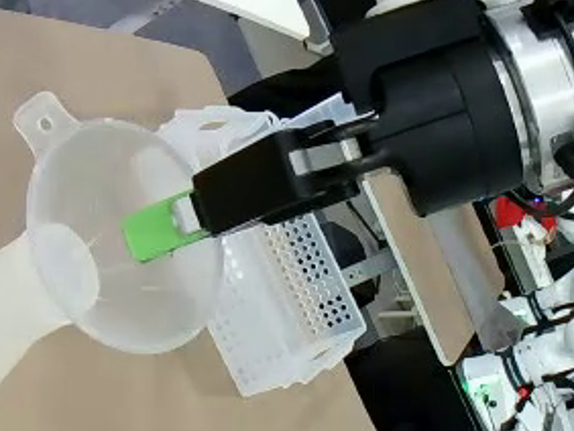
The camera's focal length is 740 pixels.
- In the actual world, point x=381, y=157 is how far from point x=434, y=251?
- 173.5 cm.
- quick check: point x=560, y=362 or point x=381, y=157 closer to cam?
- Point x=381, y=157.
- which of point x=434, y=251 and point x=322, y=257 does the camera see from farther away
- Point x=434, y=251.
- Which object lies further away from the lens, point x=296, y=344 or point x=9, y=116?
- Point x=296, y=344.
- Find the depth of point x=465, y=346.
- 187.9 cm.
